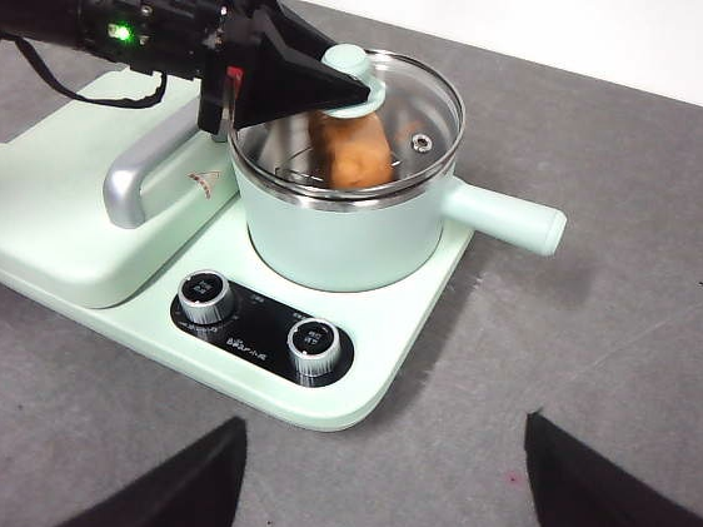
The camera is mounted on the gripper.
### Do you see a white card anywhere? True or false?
False.

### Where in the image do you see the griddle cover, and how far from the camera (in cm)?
[69, 188], 40.9 cm

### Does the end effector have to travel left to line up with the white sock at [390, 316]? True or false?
White sock not visible.

